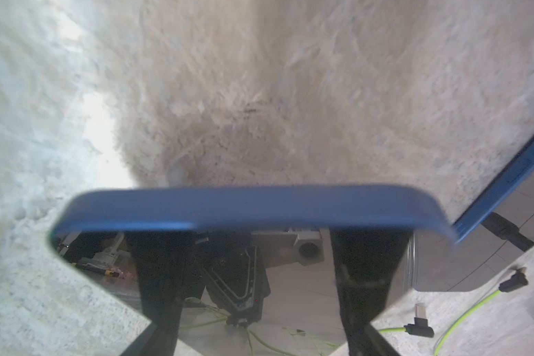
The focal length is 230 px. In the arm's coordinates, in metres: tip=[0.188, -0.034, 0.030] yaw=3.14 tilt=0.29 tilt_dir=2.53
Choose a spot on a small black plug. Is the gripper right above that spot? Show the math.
Small black plug: pixel (518, 281)
Spot straight below the gripper: (251, 268)
Gap right in the picture ≈ 0.197 m
Gap up in the picture ≈ -0.059 m
Picture right, in the arm's axes = (cos(yaw), sin(yaw)) = (cos(3.14), sin(3.14)) = (-1.000, 0.002)
Picture up, in the arm's axes = (-sin(yaw), cos(yaw)) = (-0.002, -1.000)
Move = gap right × picture right + gap up × picture up = 0.197 × (-1.000, 0.002) + (-0.059) × (-0.002, -1.000) = (-0.197, 0.059) m
Target = tip + move = (0.188, -0.034) + (-0.197, 0.059) = (-0.009, 0.025) m
Distance to move = √((-0.197)² + 0.059²) = 0.206 m
Lined up (within 0.02 m)? 0.206 ≥ 0.02, so no
